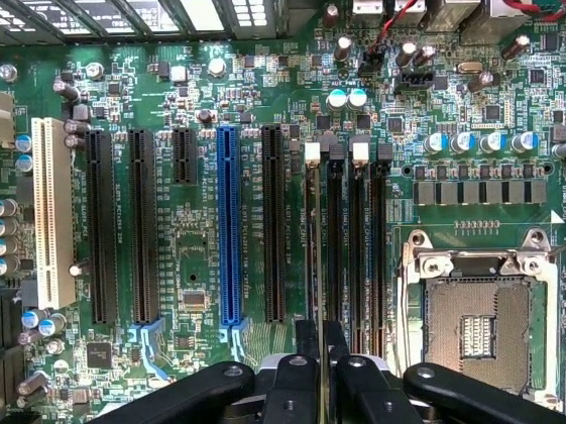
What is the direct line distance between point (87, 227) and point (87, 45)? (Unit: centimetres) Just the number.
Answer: 9
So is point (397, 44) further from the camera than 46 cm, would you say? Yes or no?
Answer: No
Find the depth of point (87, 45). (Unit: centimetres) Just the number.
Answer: 19
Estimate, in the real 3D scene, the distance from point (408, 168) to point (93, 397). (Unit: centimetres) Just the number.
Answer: 19
